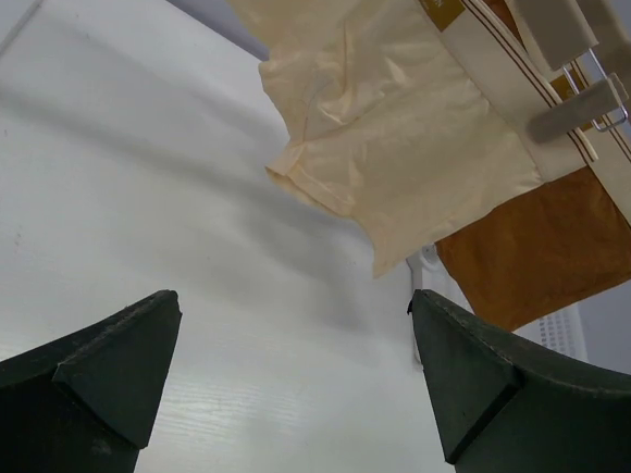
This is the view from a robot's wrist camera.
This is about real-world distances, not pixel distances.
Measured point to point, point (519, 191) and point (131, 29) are 0.496 meters apart.
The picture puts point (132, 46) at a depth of 0.528 meters.
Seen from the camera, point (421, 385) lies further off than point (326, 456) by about 0.133 meters.
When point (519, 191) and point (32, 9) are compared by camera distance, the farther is point (32, 9).
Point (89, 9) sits 0.512 meters from the camera.
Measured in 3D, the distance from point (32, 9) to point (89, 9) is 0.066 meters.
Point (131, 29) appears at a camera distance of 0.537 meters.
